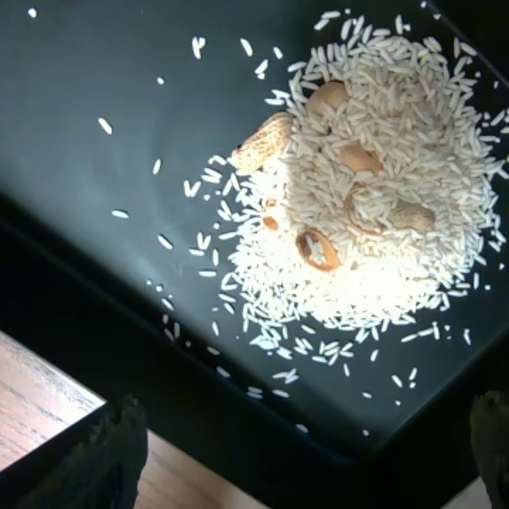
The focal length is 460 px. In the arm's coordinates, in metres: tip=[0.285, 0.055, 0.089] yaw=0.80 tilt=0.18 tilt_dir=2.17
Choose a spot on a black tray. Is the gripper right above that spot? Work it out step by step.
Black tray: pixel (55, 284)
Spot straight below the gripper: (295, 275)
Gap right in the image ≈ -0.095 m
Gap up in the image ≈ -0.003 m
Image right, in the arm's axes = (cos(yaw), sin(yaw)) = (cos(0.80), sin(0.80)) = (0.697, 0.717)
Image up, in the arm's axes = (-sin(yaw), cos(yaw)) = (-0.717, 0.697)
Move = gap right × image right + gap up × image up = -0.095 × (0.697, 0.717) + (-0.003) × (-0.717, 0.697) = (-0.064, -0.070) m
New position = tip + move = (0.285, 0.055) + (-0.064, -0.070) = (0.221, -0.015) m
Distance to move = √((-0.064)² + (-0.070)²) = 0.095 m
Lined up (within 0.02 m)? 0.095 ≥ 0.02, so no
